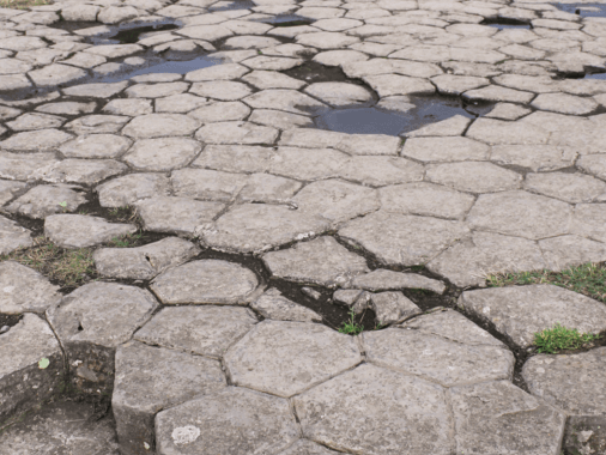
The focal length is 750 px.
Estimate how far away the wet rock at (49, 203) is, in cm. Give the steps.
Edge pixels: (6, 209), (83, 191)
Physical size ~ 28.2 cm
Size in pixels = sqrt((83 - 6)**2 + (209 - 191)**2) = 79 px
Depth = focal length * physical size / size in pixels = 750 * 28.2 / 79 = 267.7 cm
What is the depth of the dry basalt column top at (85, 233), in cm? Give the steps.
Edge pixels: (44, 230), (137, 230)
Physical size ~ 30.6 cm
Size in pixels = 137 - 44 = 93 px
Depth = focal length * physical size / size in pixels = 750 * 30.6 / 93 = 246.8 cm
